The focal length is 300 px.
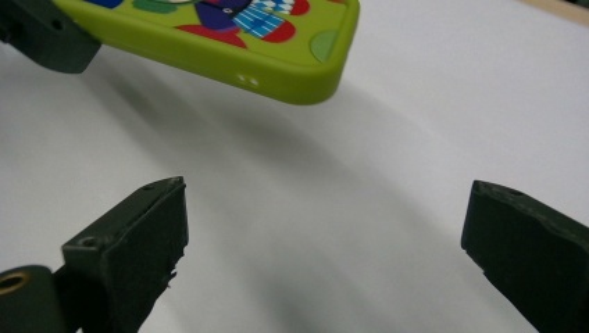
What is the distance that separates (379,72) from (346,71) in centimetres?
2.4

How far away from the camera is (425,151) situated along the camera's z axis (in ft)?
0.594

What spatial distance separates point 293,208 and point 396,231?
5.3cm

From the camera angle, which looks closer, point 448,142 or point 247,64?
point 247,64

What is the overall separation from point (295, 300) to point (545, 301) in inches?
3.64

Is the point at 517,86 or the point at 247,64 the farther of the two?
the point at 517,86

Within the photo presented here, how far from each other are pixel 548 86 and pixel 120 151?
0.966 feet

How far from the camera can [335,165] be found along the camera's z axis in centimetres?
17.4

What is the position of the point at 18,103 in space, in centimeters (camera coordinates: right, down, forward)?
(-18.0, -4.1, 19.6)

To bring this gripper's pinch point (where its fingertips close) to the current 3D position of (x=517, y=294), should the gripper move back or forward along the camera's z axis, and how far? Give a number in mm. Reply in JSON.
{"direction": "back", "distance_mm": 42}

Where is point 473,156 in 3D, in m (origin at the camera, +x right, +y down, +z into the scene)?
(0.107, -0.006, 0.180)

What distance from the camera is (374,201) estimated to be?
6.37 inches

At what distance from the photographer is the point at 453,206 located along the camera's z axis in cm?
16.1

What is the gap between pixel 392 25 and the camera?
258 millimetres

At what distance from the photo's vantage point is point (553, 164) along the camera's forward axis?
0.178 m

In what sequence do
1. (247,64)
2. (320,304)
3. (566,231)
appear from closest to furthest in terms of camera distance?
(566,231) → (247,64) → (320,304)

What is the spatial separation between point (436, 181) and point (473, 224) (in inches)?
3.75

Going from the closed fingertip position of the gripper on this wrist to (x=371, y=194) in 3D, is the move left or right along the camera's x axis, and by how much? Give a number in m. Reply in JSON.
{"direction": "right", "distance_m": 0.033}

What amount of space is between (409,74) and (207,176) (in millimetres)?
161

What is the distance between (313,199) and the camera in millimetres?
162

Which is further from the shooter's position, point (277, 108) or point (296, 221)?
point (277, 108)

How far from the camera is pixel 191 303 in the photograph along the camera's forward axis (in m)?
0.132

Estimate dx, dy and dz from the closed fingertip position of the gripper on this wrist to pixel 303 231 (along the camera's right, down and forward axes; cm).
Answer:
(-0.4, 2.6, 3.9)

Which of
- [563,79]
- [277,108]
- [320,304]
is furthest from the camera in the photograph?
[563,79]

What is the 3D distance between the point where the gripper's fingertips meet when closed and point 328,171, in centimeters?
6.1

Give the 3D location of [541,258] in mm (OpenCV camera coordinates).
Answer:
(53, 20, 65)

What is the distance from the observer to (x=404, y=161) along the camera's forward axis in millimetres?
177
